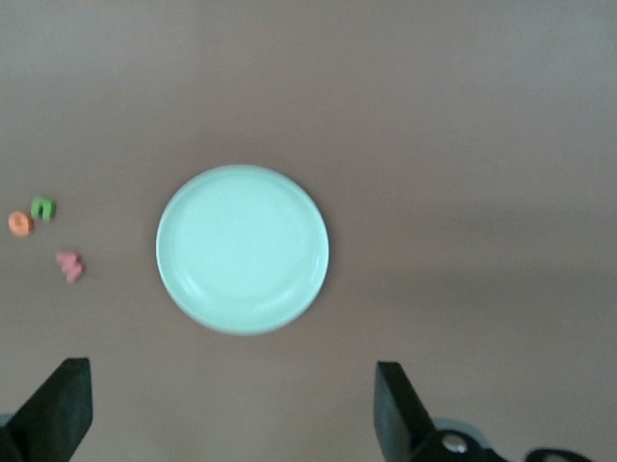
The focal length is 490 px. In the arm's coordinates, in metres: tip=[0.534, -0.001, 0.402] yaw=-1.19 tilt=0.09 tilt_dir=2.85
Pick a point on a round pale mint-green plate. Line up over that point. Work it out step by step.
Round pale mint-green plate: at (242, 247)
Where the gripper would land: (275, 186)
Offset right in the picture: about -0.039 m
Offset up in the picture: about -0.076 m
Picture right, in the arm's axes = (cos(yaw), sin(yaw)) = (cos(-1.19), sin(-1.19)) = (0.372, -0.928)
Picture up, in the arm's axes = (-sin(yaw), cos(yaw)) = (0.928, 0.372)
Move = offset right * picture right + offset up * picture up = -0.039 * (0.372, -0.928) + (-0.076) * (0.928, 0.372) = (-0.085, 0.008) m
New position = tip + move = (0.534, -0.001) + (-0.085, 0.008) = (0.449, 0.007) m
Distance to move = sqrt((-0.085)^2 + 0.008^2) = 0.085 m
Lined up already (within 0.02 m)? 0.085 >= 0.02, so no
